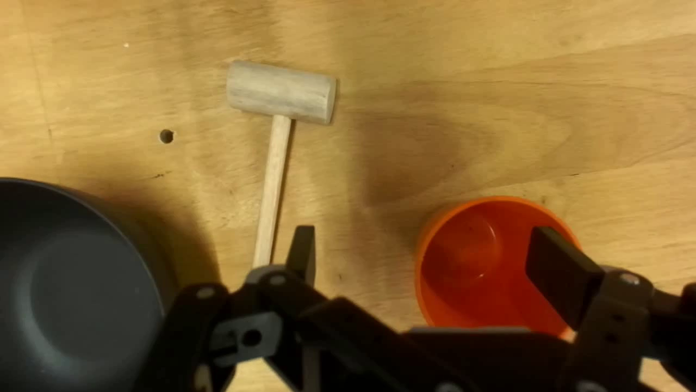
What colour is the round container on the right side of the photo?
Orange

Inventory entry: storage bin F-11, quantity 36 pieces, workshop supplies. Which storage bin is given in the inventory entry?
F-11

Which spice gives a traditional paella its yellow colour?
Saffron

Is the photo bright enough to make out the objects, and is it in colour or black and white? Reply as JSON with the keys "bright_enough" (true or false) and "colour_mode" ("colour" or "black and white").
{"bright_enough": true, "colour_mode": "colour"}

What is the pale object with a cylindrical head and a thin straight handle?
A wooden mallet

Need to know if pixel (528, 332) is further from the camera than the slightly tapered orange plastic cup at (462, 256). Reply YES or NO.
NO

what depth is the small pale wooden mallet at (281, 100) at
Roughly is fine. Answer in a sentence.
The depth is 0.24m.

